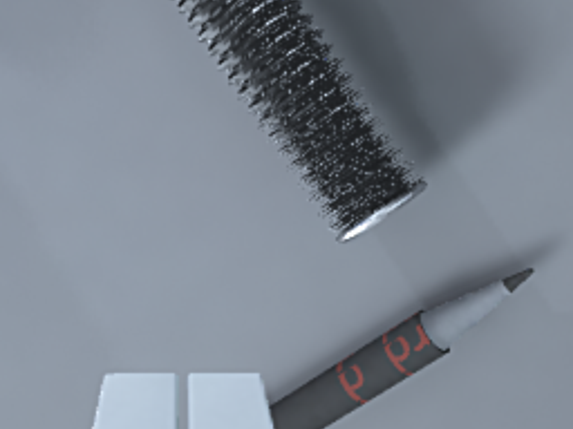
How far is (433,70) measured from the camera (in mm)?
191

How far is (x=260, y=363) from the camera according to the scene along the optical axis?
21.1cm

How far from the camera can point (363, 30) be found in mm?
193

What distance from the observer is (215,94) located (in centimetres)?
20.3

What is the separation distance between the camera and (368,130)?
183 mm

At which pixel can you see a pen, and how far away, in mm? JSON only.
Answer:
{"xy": [296, 418], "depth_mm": 203}
